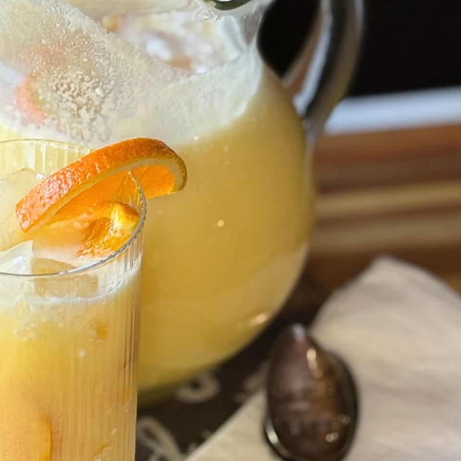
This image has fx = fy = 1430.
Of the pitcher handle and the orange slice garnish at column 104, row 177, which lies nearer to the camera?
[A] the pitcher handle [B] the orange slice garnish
B
